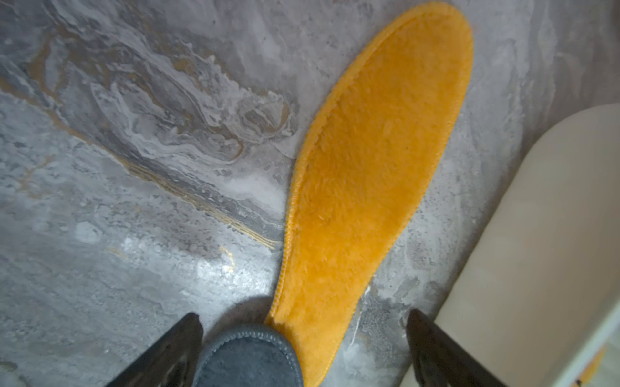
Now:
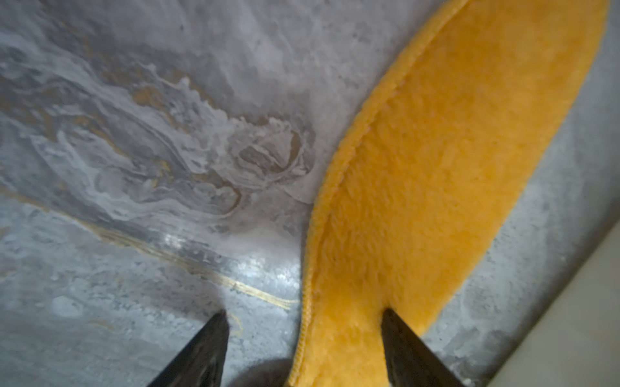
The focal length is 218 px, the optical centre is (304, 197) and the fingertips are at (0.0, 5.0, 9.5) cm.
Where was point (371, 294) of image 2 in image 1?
[337, 232]
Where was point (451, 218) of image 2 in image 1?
[392, 176]
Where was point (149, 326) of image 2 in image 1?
[155, 256]
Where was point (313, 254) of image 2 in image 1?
[294, 197]
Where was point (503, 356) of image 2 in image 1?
[438, 305]
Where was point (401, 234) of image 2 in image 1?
[358, 184]
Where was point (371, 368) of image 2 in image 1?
[337, 298]
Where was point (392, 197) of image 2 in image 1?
[351, 155]
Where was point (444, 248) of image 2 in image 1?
[388, 198]
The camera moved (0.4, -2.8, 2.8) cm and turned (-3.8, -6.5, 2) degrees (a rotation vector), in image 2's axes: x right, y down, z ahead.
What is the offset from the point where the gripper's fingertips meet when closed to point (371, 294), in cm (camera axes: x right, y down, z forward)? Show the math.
Same point in image 1: (337, 232)
Lens distortion: small
Corrected for the turn = (337, 232) rotated by (3.8, 6.5, -2) degrees = (363, 216)
Parallax in y = 216 - 294 = -78 px
Pixels from centre = 216 - 197 = 19 px
Depth = (focal length * move down - pixels from centre * move ahead) / parallax = (218 * (-2.8) - 19 * 2.8) / (-78) = (-610.4 - 53.2) / (-78) = -663.6 / (-78) = 8.5 cm
Right of the camera ≈ 2.6 cm
Down from the camera ≈ 3.6 cm
Offset = (right, down, depth) - fingertips = (2.6, 3.6, 8.5) - (0.0, 5.0, 9.5) = (2.6, -1.4, -1.0) cm
Between the fingers? maybe
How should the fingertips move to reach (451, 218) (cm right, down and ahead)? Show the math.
Same point in image 1: (392, 176)
Lens distortion: small
Corrected for the turn = (392, 176) rotated by (3.8, 6.5, -2) degrees = (422, 156)
Parallax in y = 156 - 218 = -62 px
Pixels from centre = 156 - 197 = -41 px
Depth = (focal length * move down - pixels from centre * move ahead) / parallax = (218 * (-2.8) - (-41) * 2.8) / (-62) = (-610.4 - (-114.8)) / (-62) = -495.6 / (-62) = 8.0 cm
Right of the camera = (x - centre x) * depth / focal length = (451 - 304) * 8.0 / 218 = 5.4 cm
Down from the camera = (y - centre y) * depth / focal length = (218 - 197) * 8.0 / 218 = 0.8 cm
Offset = (right, down, depth) - fingertips = (5.4, 0.8, 8.0) - (0.0, 5.0, 9.5) = (5.4, -4.2, -1.5) cm
Between the fingers? no
